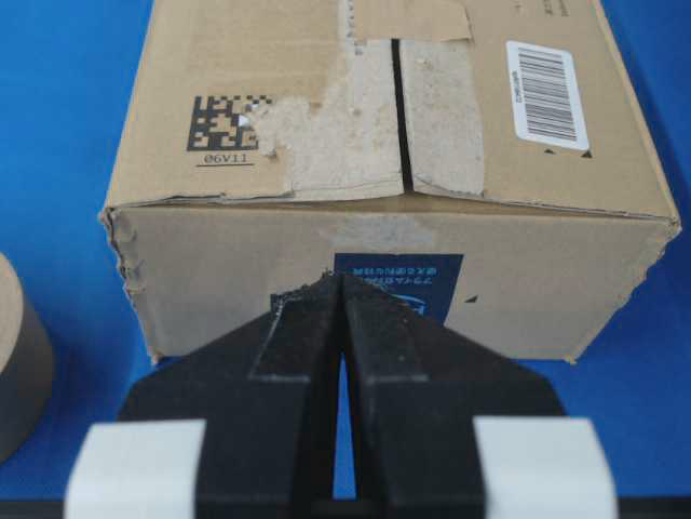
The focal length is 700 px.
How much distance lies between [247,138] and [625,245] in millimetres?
147

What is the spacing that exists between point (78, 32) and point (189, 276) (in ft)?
0.89

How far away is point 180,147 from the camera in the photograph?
0.25 m

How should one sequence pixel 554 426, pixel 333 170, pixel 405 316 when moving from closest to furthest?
pixel 554 426 < pixel 405 316 < pixel 333 170

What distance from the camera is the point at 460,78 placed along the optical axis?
283mm

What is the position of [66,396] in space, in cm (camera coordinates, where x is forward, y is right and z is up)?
(30.8, -12.1, -5.6)

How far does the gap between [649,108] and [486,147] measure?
0.847 ft

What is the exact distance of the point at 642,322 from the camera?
0.36 m

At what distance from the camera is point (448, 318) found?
0.988ft

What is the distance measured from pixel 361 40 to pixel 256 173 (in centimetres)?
8.5

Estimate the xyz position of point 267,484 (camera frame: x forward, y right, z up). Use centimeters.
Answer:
(7.2, -0.8, -2.2)

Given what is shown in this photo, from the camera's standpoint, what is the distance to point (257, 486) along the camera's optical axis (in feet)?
0.24

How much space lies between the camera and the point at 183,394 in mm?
93

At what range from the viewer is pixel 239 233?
0.826 ft

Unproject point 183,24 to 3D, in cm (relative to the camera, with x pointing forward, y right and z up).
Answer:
(30.2, -6.8, 10.5)

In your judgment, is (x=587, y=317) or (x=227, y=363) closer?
(x=227, y=363)

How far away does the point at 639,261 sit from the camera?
272 millimetres

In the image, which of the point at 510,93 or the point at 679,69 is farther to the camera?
the point at 679,69

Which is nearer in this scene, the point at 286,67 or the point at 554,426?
the point at 554,426

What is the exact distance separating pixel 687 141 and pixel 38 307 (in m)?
0.40

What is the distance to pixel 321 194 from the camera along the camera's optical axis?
0.797 feet

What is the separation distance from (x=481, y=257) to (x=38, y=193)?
9.62 inches

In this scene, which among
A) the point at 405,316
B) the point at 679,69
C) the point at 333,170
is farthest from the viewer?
the point at 679,69
